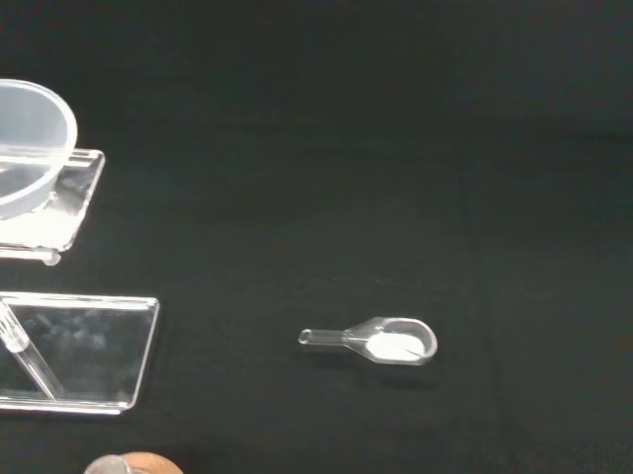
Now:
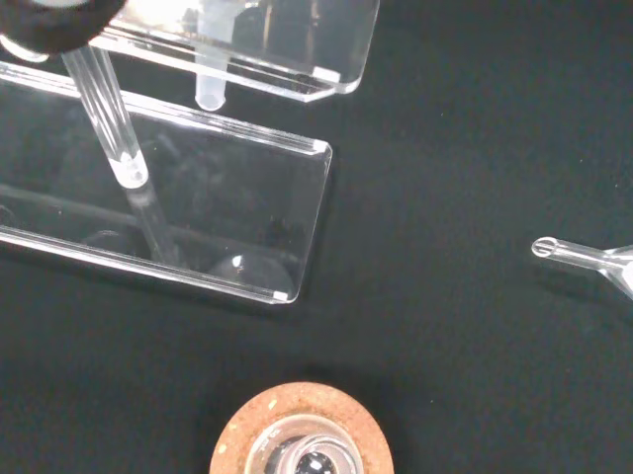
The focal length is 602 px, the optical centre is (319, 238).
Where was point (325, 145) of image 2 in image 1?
[154, 300]
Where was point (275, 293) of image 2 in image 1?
[119, 404]
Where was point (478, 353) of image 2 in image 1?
[266, 417]
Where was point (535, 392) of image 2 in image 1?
[308, 437]
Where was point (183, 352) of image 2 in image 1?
[52, 456]
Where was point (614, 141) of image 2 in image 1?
[356, 262]
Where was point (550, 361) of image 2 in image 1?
[318, 414]
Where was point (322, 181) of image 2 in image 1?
[152, 324]
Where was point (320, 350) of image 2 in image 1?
[152, 437]
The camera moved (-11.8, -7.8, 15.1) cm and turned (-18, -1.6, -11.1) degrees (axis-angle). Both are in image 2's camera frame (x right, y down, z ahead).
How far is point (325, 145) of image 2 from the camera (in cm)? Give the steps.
Same point in image 1: (154, 300)
Lens distortion: small
Corrected for the turn = (154, 300) rotated by (18, 1.6, 11.1) degrees = (178, 78)
Disparity in x = 178 − 325 = -147 px
Pixels from centre = 178 − 319 = -141 px
Depth = (focal length × move right − pixels from centre × move ahead) ÷ disparity = (602 × (-11.8) − (-141) × 15.1) ÷ (-147) = (-7103.6 − (-2129.1)) ÷ (-147) = -4974.5 ÷ (-147) = 33.8 cm
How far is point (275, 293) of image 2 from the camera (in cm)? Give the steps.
Same point in image 1: (119, 404)
Lens distortion: small
Corrected for the turn = (119, 404) rotated by (18, 1.6, 11.1) degrees = (133, 173)
Disparity in x = 133 − 275 = -142 px
Pixels from centre = 133 − 319 = -186 px
Depth = (focal length × move right − pixels from centre × move ahead) ÷ disparity = (602 × (-11.8) − (-186) × 15.1) ÷ (-142) = (-7103.6 − (-2808.6)) ÷ (-142) = -4295 ÷ (-142) = 30.2 cm
